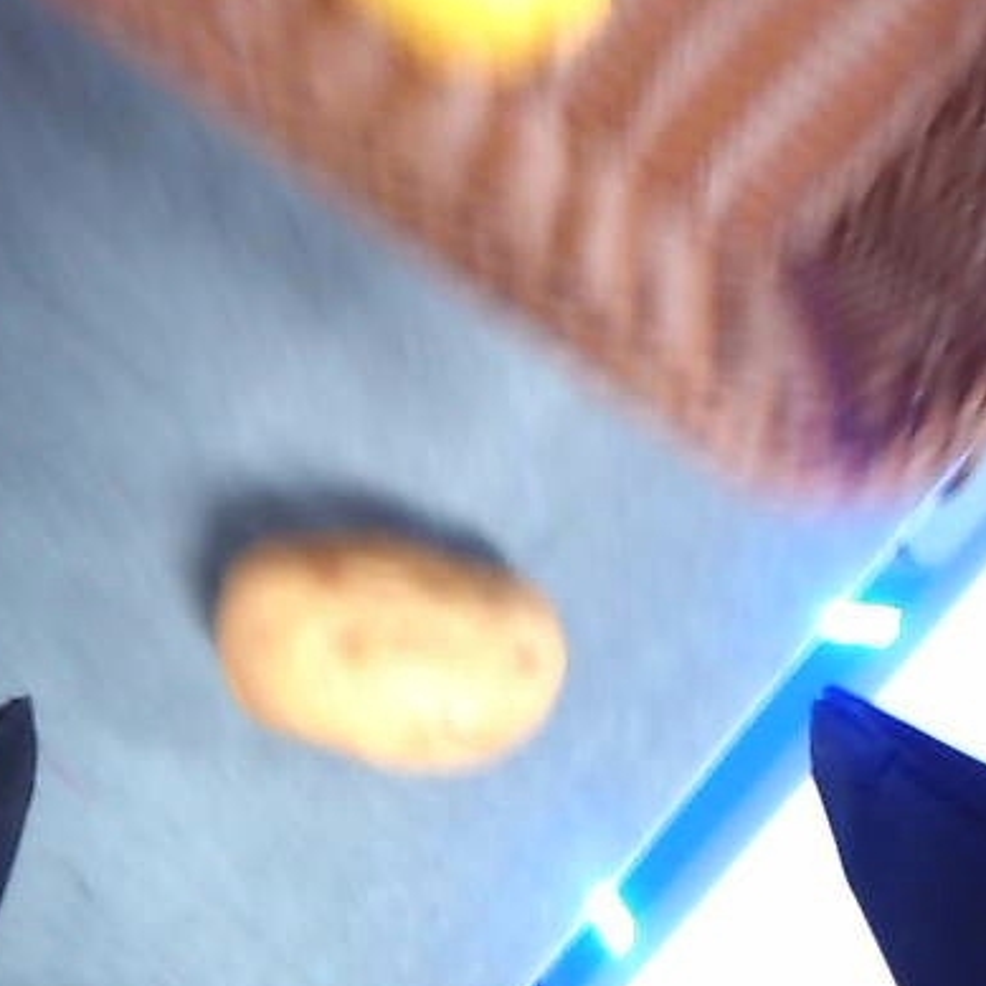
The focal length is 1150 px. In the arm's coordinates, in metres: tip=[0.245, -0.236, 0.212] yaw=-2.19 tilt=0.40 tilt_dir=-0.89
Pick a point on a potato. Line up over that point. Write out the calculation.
Potato: pixel (389, 652)
Spot straight below the gripper: (358, 622)
Offset right in the image ≈ 0.007 m
Offset up in the image ≈ -0.007 m
Image right, in the arm's axes = (cos(yaw), sin(yaw)) = (cos(-2.19), sin(-2.19)) = (-0.580, -0.814)
Image up, in the arm's axes = (-sin(yaw), cos(yaw)) = (0.814, -0.580)
Move = offset right * image right + offset up * image up = 0.007 * (-0.580, -0.814) + (-0.007) * (0.814, -0.580) = (-0.010, -0.002) m
Target = tip + move = (0.245, -0.236) + (-0.010, -0.002) = (0.235, -0.238) m
Distance to move = sqrt((-0.010)^2 + (-0.002)^2) = 0.010 m
Lined up already (within 0.02 m)? 0.010 < 0.02, so yes
